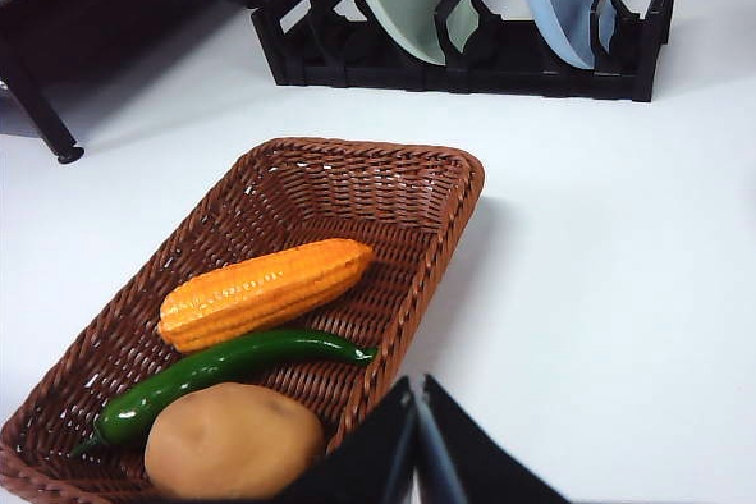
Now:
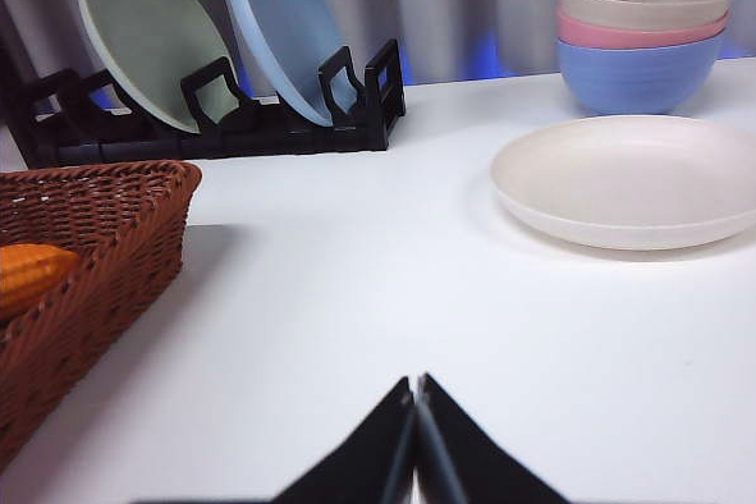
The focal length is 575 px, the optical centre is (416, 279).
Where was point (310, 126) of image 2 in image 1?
[566, 67]
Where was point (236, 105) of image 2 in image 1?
[477, 23]
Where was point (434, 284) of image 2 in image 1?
[727, 323]
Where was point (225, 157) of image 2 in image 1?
[469, 93]
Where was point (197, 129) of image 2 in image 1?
[443, 61]
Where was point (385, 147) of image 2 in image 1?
[650, 97]
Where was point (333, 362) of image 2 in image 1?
[622, 409]
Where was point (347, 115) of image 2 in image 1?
[609, 55]
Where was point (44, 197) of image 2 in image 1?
[327, 166]
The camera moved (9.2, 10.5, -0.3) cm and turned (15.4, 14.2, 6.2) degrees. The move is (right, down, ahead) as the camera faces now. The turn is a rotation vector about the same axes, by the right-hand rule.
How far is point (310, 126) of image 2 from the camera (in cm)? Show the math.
Match in image 1: (566, 67)
Lens distortion: small
With the camera's turn undone = (566, 67) rotated by (-15.4, -14.2, -6.2) degrees = (402, 228)
Disparity in y = 228 - 126 = 102 px
Pixels from centre = 228 - 279 = -51 px
Depth = (focal length · move down - pixels from centre · move ahead) / disparity = (575 · 10.5 - (-51) · (-0.3)) / 102 = (6037.5 - 15.3) / 102 = 6022.2 / 102 = 59.0 cm
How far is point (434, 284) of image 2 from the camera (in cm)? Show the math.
Match in image 1: (727, 323)
Lens distortion: small
With the camera's turn undone = (727, 323) rotated by (-15.4, -14.2, -6.2) degrees = (582, 448)
Disparity in y = 448 - 284 = 164 px
Pixels from centre = 448 - 279 = 169 px
Depth = (focal length · move down - pixels from centre · move ahead) / disparity = (575 · 10.5 - 169 · (-0.3)) / 164 = (6037.5 - (-50.7)) / 164 = 6088.2 / 164 = 37.1 cm
